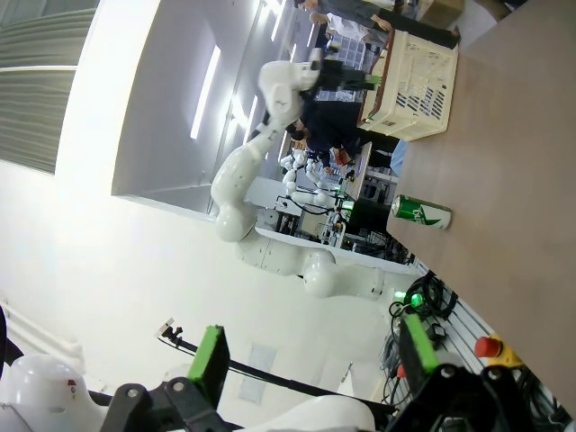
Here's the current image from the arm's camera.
depth difference (point x=244, y=290 farther than point x=452, y=134) ... 121 centimetres
Distance (point x=69, y=229, point x=212, y=286) ... 136 centimetres
point x=212, y=286 observed depth ... 202 centimetres
point x=110, y=343 depth from viewpoint ... 224 centimetres
distance between point x=69, y=176 and point x=85, y=293 ... 100 centimetres
